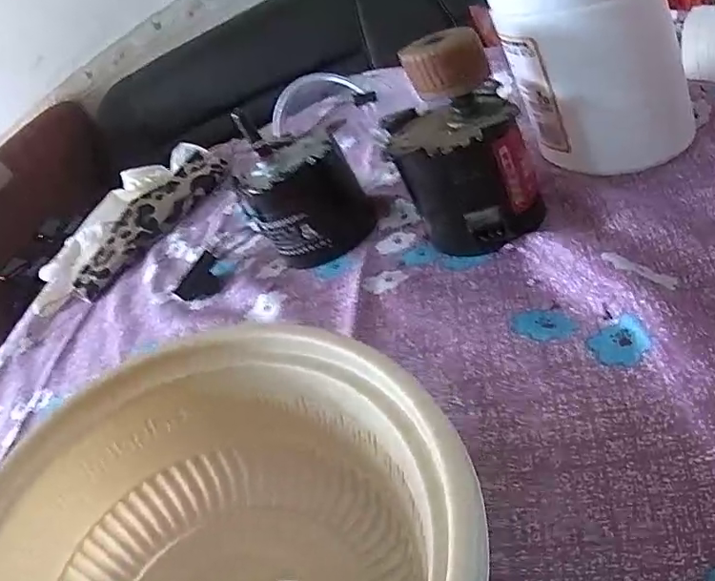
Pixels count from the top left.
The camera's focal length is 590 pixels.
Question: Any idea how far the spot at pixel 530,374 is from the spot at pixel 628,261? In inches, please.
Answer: 2.5

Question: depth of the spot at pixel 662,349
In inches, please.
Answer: 6.6

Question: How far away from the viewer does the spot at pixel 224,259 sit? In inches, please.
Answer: 14.9

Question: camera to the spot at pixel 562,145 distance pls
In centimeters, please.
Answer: 26.8

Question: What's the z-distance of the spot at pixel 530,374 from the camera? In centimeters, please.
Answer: 18.7

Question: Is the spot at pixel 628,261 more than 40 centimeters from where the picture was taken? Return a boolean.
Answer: false

